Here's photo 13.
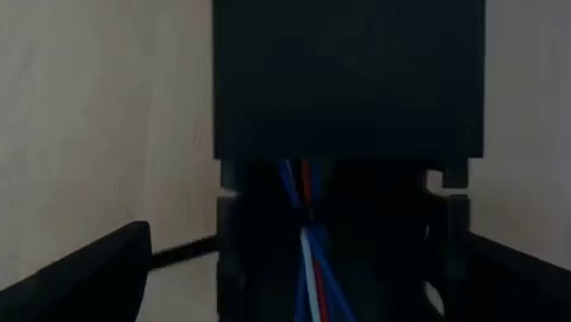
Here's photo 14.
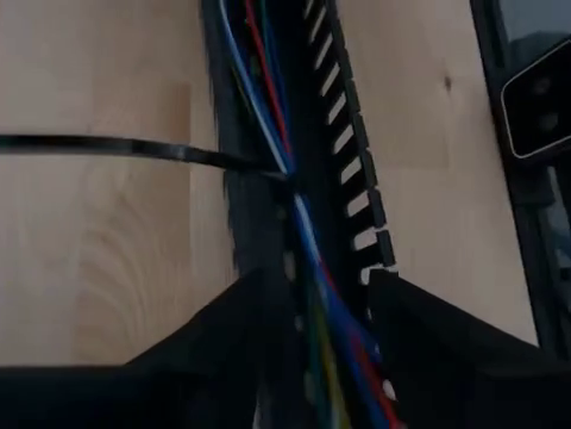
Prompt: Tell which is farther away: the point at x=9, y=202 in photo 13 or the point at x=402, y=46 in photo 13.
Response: The point at x=9, y=202 in photo 13

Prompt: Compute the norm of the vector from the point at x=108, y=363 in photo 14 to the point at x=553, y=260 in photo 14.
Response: 211 millimeters

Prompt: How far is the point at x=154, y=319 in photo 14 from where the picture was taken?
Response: 153 millimeters

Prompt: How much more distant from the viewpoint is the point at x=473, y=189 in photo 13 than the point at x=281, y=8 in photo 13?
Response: 47 millimeters

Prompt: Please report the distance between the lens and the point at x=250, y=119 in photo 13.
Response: 75 millimeters

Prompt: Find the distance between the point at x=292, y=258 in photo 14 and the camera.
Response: 165 millimeters

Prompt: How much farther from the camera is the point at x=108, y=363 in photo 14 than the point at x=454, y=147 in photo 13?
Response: 70 millimeters

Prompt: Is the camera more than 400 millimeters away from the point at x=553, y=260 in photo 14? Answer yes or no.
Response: No

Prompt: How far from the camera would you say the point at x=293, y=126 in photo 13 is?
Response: 75 millimeters

